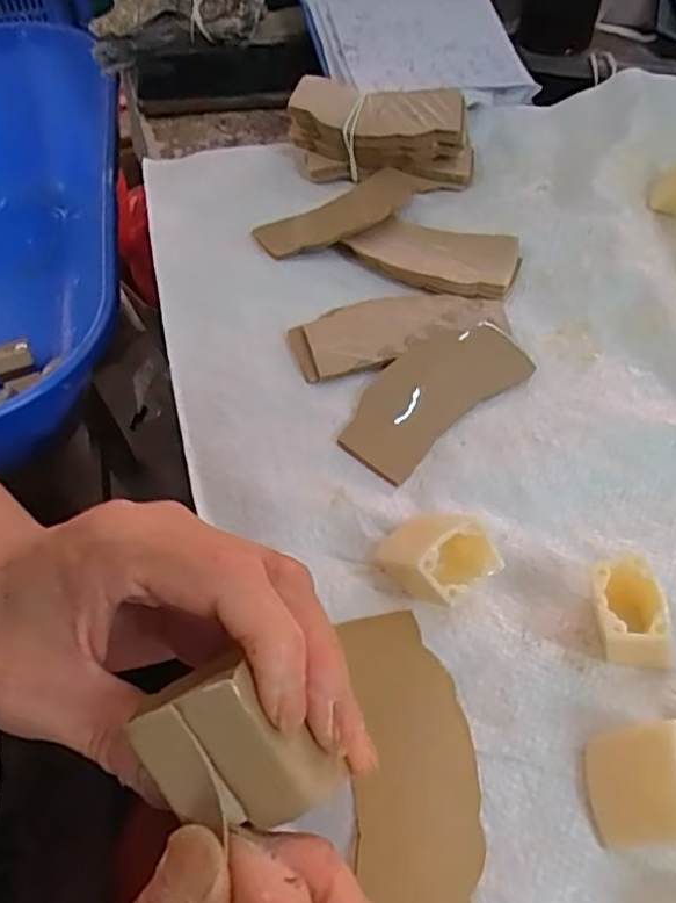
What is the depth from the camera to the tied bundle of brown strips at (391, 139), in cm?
46.5
